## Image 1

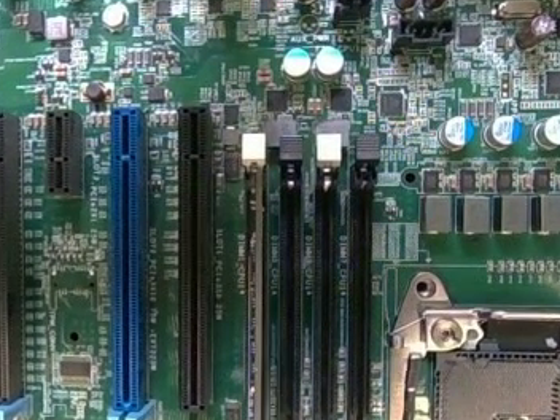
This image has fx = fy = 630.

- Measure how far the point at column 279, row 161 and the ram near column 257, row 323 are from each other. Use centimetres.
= 4.9
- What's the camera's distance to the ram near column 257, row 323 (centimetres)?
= 18.4
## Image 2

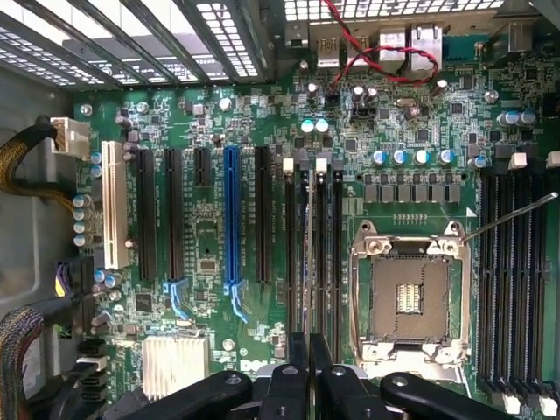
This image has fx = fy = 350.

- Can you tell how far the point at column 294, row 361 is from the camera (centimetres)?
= 11.1
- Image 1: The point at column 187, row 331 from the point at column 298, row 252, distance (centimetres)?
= 4.1
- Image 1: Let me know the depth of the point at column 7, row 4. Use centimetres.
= 19.5
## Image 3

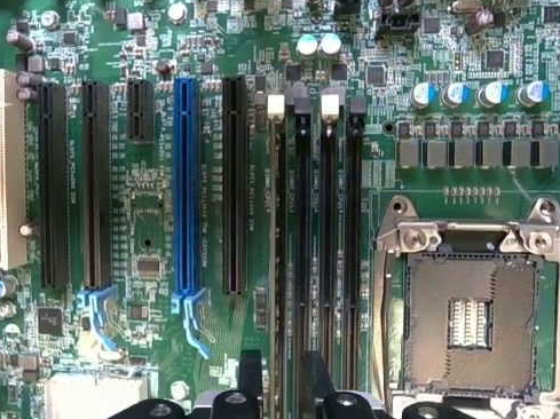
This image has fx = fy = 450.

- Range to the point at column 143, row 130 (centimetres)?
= 18.6
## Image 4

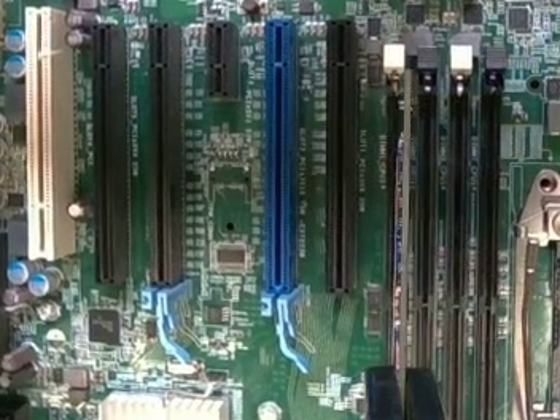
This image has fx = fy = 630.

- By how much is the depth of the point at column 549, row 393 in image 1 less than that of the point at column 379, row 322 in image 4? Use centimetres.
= 2.9
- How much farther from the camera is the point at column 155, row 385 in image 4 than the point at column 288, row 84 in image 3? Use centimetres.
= 5.1
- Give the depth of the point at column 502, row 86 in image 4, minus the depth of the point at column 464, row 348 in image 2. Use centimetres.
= -3.7
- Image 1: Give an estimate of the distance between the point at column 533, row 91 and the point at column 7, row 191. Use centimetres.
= 16.0
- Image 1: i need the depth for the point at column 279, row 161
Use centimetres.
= 19.0
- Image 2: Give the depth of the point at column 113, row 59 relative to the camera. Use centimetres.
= 19.3
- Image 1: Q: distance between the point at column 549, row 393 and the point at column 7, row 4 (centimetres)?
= 20.4
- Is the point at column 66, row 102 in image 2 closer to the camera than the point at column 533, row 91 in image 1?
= No.
